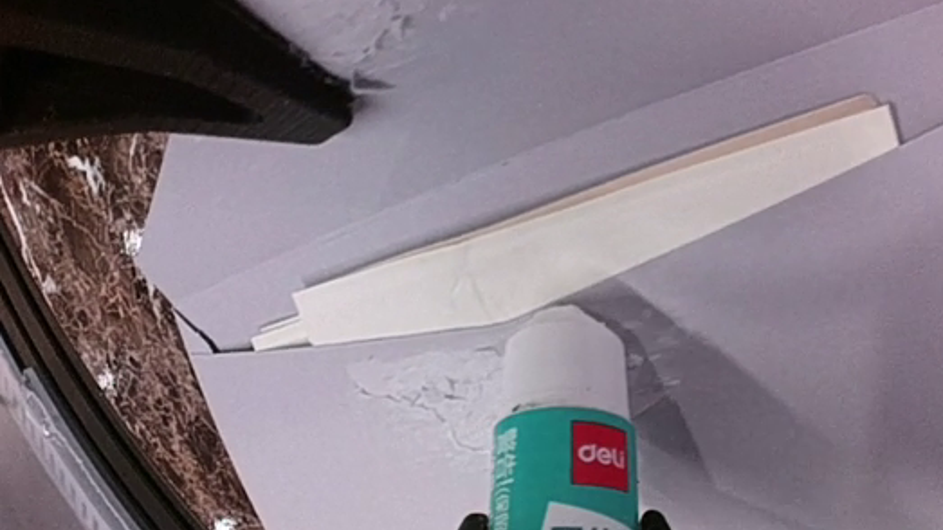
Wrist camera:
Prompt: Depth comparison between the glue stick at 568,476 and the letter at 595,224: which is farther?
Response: the letter

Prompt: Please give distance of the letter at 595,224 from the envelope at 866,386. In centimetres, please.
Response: around 5.6 cm

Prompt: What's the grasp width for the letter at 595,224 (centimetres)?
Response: around 1.6 cm

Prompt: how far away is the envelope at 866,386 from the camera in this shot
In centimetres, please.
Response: around 9.7 cm

